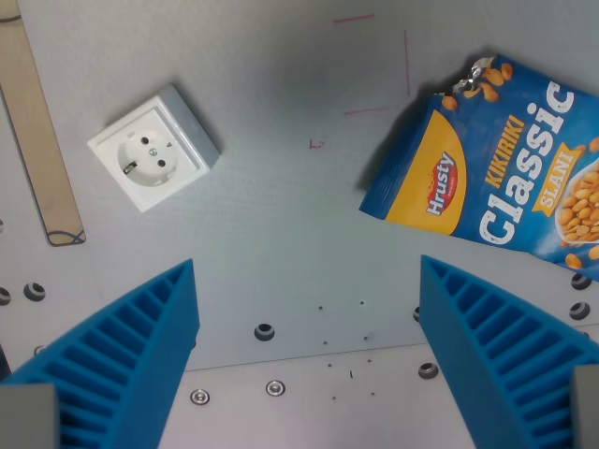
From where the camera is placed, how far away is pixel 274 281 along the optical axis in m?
0.48

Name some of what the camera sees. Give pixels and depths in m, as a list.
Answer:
- wooden strip [36,126]: 0.424 m
- white wall socket [154,148]: 0.393 m
- grey bench [281,224]: 0.458 m

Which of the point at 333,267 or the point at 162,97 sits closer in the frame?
the point at 162,97

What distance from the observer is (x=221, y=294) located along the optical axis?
1.586ft

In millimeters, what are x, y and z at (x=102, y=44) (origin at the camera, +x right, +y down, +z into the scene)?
(-140, -130, 399)

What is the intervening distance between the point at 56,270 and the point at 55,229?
38 millimetres

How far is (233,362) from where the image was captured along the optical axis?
0.51 meters

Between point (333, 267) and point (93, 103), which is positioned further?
point (333, 267)

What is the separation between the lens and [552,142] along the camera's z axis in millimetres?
392

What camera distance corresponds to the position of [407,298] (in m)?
0.48

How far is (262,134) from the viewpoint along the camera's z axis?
0.43 metres

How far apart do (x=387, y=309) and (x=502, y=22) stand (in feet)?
0.79

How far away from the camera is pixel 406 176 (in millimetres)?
399

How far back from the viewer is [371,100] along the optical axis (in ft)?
1.37

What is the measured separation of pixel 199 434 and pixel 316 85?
13.46 inches

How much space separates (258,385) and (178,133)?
0.832 feet

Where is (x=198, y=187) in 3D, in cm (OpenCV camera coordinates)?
(-8.2, -3.4, 44.5)
